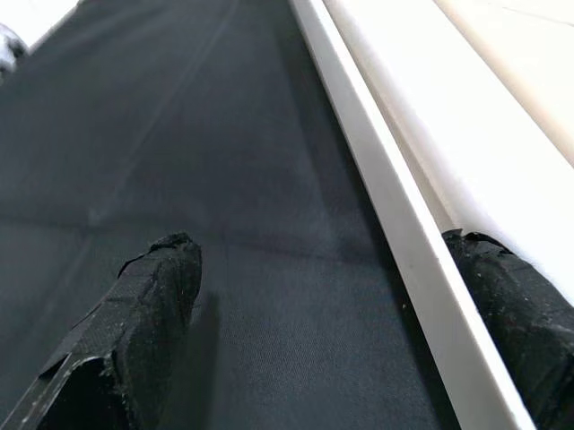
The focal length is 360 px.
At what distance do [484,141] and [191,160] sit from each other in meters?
0.12

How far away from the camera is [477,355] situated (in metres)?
0.07

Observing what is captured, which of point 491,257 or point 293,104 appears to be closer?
point 491,257

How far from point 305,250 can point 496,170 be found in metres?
0.07

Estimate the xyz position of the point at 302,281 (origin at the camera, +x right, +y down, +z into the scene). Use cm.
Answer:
(0.6, 2.6, 13.8)

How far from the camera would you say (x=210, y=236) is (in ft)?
0.50

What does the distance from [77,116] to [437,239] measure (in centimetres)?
19.9

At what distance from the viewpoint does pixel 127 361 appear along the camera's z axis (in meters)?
0.06

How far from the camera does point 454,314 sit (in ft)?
0.26

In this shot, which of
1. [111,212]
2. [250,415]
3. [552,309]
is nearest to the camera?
[552,309]

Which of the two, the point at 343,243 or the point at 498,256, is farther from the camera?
the point at 343,243

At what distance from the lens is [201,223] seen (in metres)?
0.16

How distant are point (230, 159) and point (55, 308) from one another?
0.09m

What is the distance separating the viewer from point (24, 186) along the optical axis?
0.564ft

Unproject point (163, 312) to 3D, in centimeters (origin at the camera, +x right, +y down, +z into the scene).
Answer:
(-2.6, 2.1, 7.6)

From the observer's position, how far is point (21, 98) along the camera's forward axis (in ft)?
0.73

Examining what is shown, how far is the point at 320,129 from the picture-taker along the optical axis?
0.616ft

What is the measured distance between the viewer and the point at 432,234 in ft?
0.28

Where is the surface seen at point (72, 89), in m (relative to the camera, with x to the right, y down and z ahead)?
(-0.129, -0.074, 0.219)

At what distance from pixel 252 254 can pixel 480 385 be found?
0.304ft

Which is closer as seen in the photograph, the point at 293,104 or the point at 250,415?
the point at 250,415

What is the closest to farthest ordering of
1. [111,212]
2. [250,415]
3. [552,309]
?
[552,309], [250,415], [111,212]
